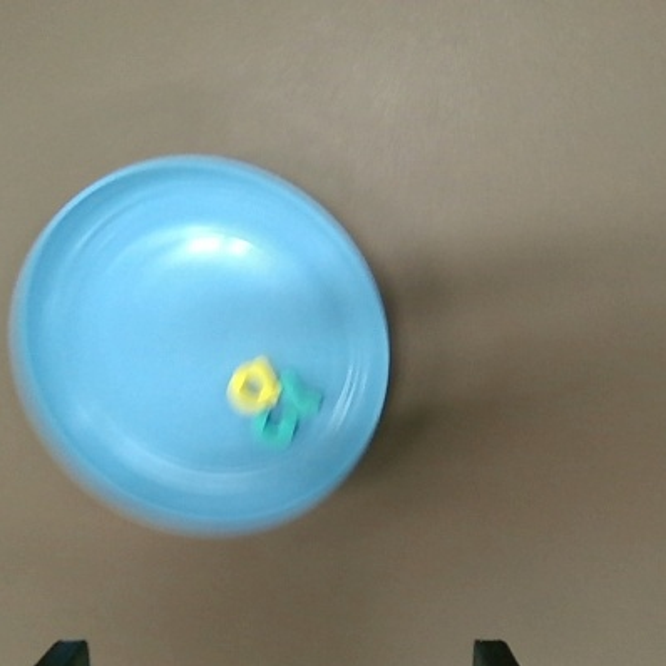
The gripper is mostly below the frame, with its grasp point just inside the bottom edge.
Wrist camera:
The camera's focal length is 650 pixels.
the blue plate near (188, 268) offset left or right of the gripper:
6.2 cm to the left.
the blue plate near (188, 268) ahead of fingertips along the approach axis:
18.7 cm.
